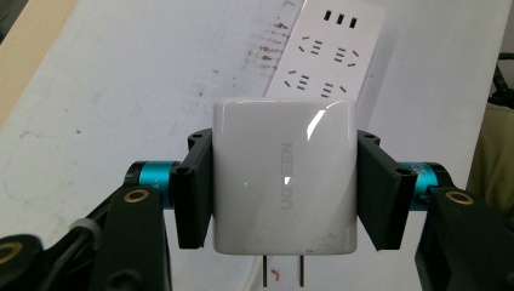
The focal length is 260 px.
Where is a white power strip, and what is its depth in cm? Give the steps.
Position in the image: (325, 60)
Endpoints: (289, 40), (368, 67)
Span in the image = sqrt((368 - 289)^2 + (67 - 40)^2) = 83 px
True span ≈ 8.6 cm
Depth = focal length * true span / span in the image = 260 * 8.6 / 83 = 26.9 cm
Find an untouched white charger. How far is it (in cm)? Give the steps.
Position in the image: (284, 140)
Endpoints: (215, 177), (355, 177)
Span in the image = 355 - 215 = 140 px
True span ≈ 4.8 cm
Depth = focal length * true span / span in the image = 260 * 4.8 / 140 = 8.9 cm
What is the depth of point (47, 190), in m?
0.290
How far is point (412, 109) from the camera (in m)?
0.282
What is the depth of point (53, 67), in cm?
32.5
